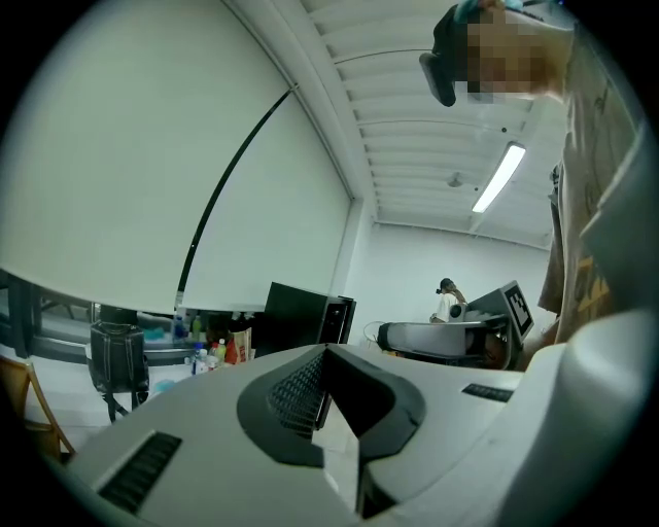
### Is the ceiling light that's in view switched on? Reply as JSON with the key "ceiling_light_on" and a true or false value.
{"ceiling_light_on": true}

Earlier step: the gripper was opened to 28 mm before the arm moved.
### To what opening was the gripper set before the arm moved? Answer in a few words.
28 mm

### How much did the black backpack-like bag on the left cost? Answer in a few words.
Can't tell from the photo.

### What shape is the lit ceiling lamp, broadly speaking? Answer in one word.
Rectangular

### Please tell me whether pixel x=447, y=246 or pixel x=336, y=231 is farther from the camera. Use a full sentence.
Of the two, pixel x=447, y=246 and pixel x=336, y=231, the farther is pixel x=447, y=246.

